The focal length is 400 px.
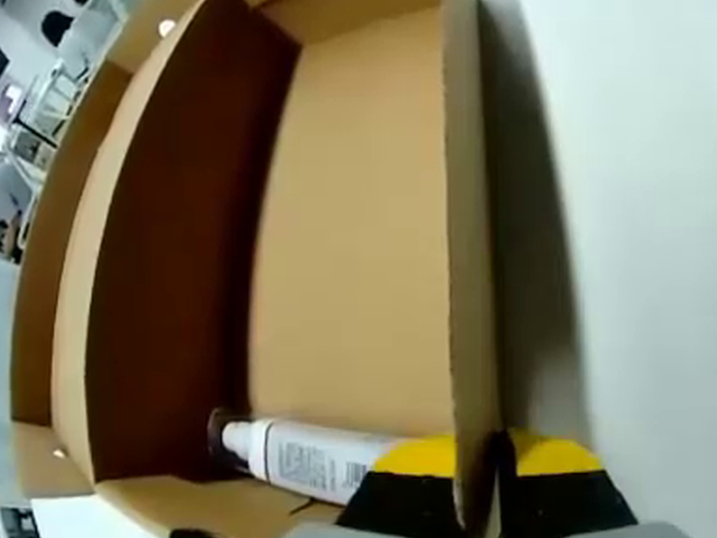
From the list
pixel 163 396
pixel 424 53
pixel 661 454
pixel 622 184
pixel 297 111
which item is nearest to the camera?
pixel 661 454

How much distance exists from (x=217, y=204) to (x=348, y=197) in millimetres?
79

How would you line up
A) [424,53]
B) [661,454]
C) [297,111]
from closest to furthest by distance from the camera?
1. [661,454]
2. [424,53]
3. [297,111]

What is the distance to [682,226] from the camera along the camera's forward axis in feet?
0.401

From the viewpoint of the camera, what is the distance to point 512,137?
17.1 centimetres

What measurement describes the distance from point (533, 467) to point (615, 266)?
0.323ft

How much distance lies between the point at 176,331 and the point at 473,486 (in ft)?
0.520

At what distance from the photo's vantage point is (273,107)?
25.5cm

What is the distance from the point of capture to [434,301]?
164mm

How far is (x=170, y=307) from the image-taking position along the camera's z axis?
18.1cm

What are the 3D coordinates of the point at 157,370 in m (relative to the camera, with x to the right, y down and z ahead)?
(-0.100, 0.047, 0.168)

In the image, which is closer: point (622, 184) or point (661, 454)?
point (661, 454)

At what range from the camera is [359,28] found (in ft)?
0.804

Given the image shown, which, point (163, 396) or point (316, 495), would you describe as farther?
point (163, 396)

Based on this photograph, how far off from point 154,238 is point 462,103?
15.3cm

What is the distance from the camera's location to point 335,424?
17.1 cm

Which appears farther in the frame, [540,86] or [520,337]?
[540,86]

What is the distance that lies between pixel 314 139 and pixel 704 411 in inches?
9.49

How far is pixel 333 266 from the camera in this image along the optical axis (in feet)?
0.634

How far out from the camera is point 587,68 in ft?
0.532

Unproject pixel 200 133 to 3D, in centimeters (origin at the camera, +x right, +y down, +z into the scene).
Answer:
(-9.5, -7.4, 20.5)

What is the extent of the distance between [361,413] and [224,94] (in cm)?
19.6

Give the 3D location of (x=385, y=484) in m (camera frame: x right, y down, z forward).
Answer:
(0.003, 0.048, 0.080)
